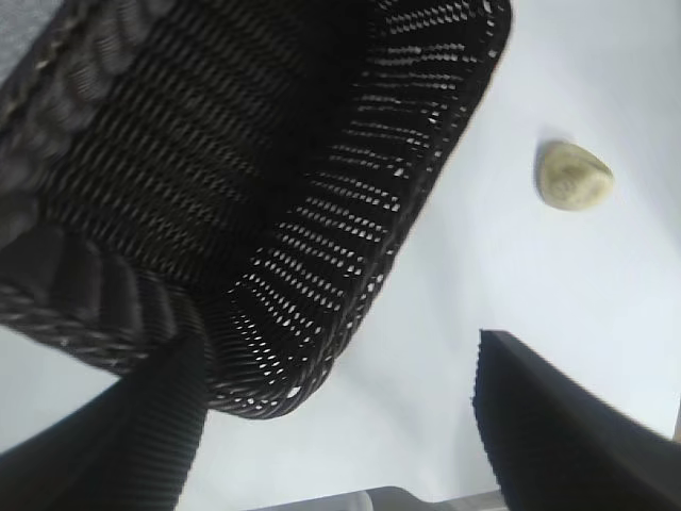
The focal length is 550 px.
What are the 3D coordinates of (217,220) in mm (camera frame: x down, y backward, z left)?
(-13, -353, 83)

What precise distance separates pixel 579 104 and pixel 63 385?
47.1cm

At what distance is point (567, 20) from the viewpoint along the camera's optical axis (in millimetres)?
484

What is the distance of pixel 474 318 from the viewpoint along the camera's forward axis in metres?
0.485

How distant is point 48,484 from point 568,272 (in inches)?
20.96

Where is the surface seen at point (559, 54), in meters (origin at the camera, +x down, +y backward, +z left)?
(-0.164, -0.485, -0.186)

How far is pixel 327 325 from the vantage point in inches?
11.74

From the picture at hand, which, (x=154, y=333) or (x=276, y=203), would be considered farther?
(x=276, y=203)

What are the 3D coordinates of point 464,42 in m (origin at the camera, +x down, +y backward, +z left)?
(-0.120, -0.333, -0.071)

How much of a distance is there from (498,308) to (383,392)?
0.134 meters

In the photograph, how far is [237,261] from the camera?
1.193ft

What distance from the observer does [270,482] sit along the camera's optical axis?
0.407 m

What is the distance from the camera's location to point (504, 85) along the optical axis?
0.461 m

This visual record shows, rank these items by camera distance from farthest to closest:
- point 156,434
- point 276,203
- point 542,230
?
point 542,230
point 276,203
point 156,434

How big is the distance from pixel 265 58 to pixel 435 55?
10.8 cm

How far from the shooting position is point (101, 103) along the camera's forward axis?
311 millimetres

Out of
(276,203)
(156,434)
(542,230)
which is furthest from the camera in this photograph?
(542,230)

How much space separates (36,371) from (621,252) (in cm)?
53.1

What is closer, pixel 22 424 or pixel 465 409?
pixel 22 424

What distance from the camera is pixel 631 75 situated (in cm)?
53.5

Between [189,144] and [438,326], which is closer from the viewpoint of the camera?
[189,144]

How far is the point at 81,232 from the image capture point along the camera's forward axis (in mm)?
316

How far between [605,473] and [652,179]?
58.6 centimetres
